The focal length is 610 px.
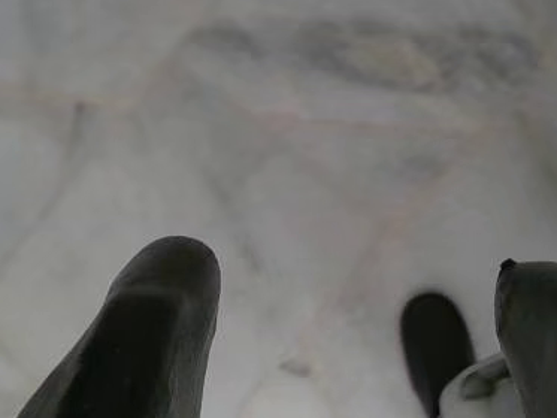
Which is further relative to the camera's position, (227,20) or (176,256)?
(227,20)

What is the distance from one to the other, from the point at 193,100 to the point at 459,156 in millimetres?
300

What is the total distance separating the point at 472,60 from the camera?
25.61 inches

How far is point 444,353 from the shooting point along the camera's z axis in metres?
0.617

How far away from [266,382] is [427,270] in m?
0.212

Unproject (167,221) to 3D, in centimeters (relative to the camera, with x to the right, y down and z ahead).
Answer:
(-12.3, 1.4, 68.8)

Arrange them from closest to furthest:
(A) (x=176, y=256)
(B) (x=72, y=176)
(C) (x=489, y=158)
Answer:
1. (A) (x=176, y=256)
2. (C) (x=489, y=158)
3. (B) (x=72, y=176)

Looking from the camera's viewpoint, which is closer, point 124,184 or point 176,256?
point 176,256

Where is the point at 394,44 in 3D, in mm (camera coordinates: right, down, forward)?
(128, -182, 662)

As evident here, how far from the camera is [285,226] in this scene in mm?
669

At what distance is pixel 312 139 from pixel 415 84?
12.7 cm

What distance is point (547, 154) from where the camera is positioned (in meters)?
0.635

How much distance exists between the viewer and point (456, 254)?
0.641 meters

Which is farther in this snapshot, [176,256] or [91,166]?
[91,166]

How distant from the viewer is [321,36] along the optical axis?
26.48 inches

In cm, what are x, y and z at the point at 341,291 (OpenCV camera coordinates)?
(6.8, 8.9, 65.6)

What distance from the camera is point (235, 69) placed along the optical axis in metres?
0.683

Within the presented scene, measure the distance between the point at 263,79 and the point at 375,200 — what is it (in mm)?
183

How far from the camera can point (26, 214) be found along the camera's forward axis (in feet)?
2.358

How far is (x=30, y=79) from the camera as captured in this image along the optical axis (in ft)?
2.408

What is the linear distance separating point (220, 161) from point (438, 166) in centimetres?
23.9

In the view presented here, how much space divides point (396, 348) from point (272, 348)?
133mm

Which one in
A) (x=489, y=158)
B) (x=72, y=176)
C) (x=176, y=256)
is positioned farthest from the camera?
(x=72, y=176)
